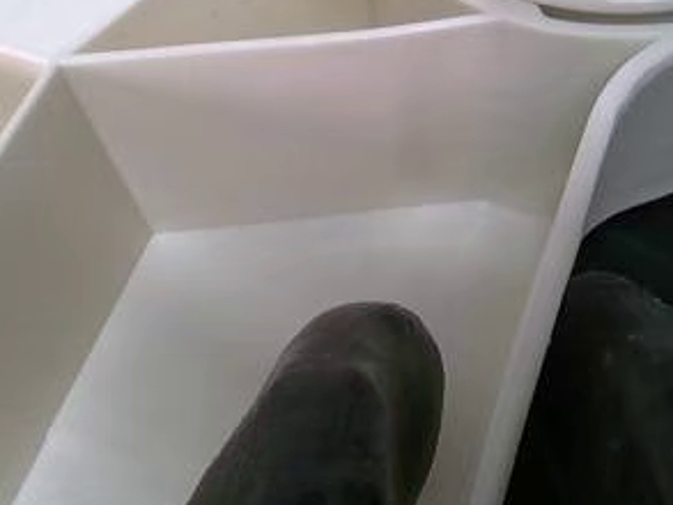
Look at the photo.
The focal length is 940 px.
I'd like to know the distance between the surface at (58, 72) and the surface at (428, 232).
Answer: 5.2 centimeters
The surface at (494, 492) or the surface at (524, 184), which one's closer?
Answer: The surface at (494, 492)
i need the depth for the surface at (138, 281)
Answer: 13.6 centimeters
Where along the depth axis is the surface at (428, 232), counting from the camera?
Answer: 13.0 centimeters
